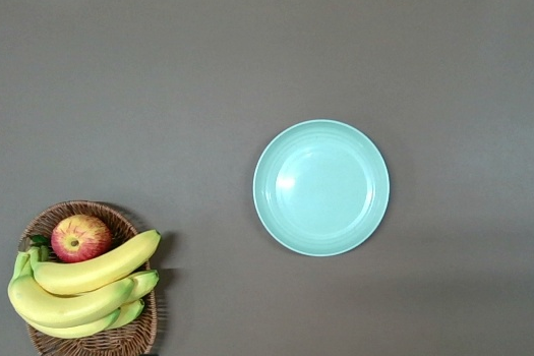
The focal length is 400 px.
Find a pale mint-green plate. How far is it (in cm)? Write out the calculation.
Pixel: (320, 175)
Edges: (253, 188), (389, 188)
Span in the image = 389 - 253 = 136 px
True span ≈ 19.9 cm
Depth = focal length * true span / span in the image = 400 * 19.9 / 136 = 58.5 cm
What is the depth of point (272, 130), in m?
0.594
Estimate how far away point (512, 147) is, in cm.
58.8
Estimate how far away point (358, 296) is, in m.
0.610
